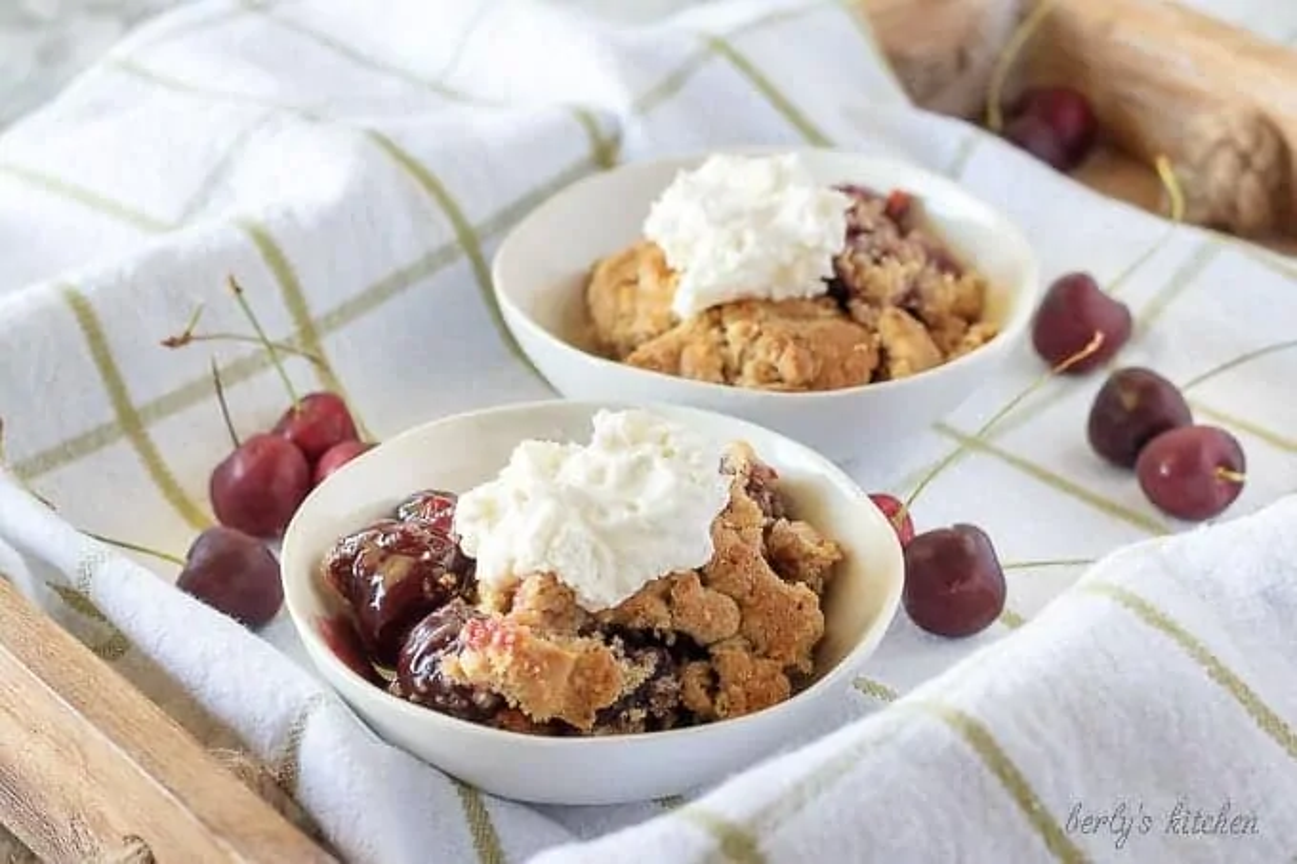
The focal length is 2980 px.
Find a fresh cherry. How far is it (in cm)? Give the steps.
Location: (954, 580)
Edge pixels: (945, 529), (962, 636)
Apparent size = √((962 − 945)² + (636 − 529)²) = 108 px
Actual size ≈ 2.6 cm
Depth = focal length × actual size ÷ apparent size = 2980 × 2.6 ÷ 108 = 71.7 cm
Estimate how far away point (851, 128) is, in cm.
94.9
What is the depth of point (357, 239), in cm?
84.0
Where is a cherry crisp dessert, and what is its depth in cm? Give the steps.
Location: (575, 647)
Edge pixels: (327, 632), (823, 617)
Apparent size = √((823 − 327)² + (632 − 617)²) = 496 px
Actual size ≈ 11.2 cm
Depth = focal length × actual size ÷ apparent size = 2980 × 11.2 ÷ 496 = 67.3 cm
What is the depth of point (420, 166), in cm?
86.4
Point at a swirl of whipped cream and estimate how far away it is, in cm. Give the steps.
Location: (597, 510)
Edge pixels: (460, 540), (727, 479)
Apparent size = √((727 − 460)² + (540 − 479)²) = 274 px
Actual size ≈ 6.2 cm
Depth = focal length × actual size ÷ apparent size = 2980 × 6.2 ÷ 274 = 67.4 cm
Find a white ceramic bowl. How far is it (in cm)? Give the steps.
Location: (592, 756)
Edge pixels: (288, 590), (884, 630)
Apparent size = √((884 − 288)² + (630 − 590)²) = 597 px
Actual size ≈ 13.9 cm
Depth = focal length × actual size ÷ apparent size = 2980 × 13.9 ÷ 597 = 69.4 cm
